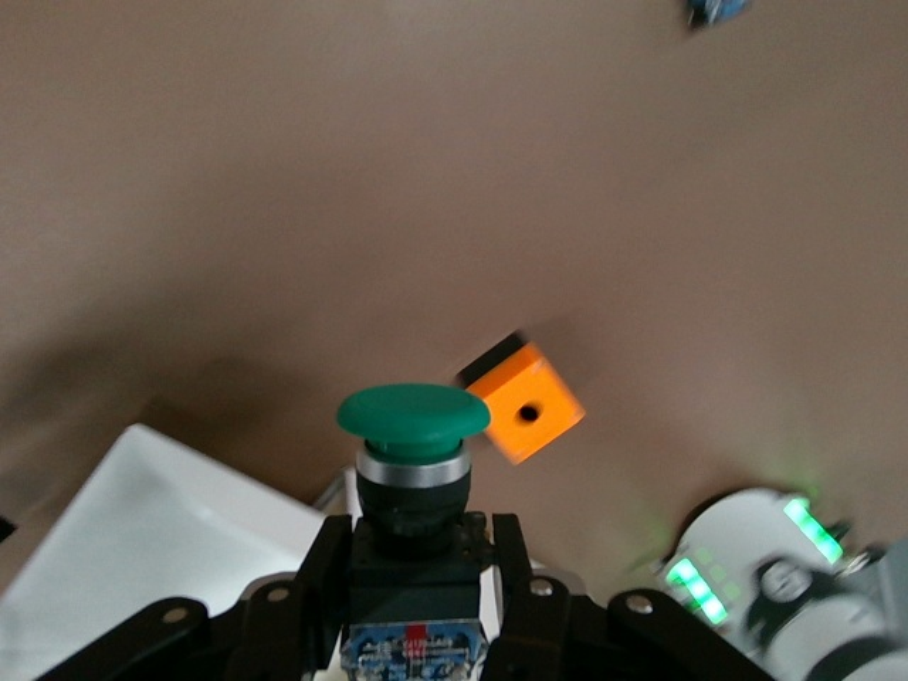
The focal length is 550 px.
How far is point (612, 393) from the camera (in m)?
0.558
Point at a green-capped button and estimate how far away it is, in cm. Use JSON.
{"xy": [414, 424], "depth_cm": 12.5}
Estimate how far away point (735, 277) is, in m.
0.526
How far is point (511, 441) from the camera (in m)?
0.480
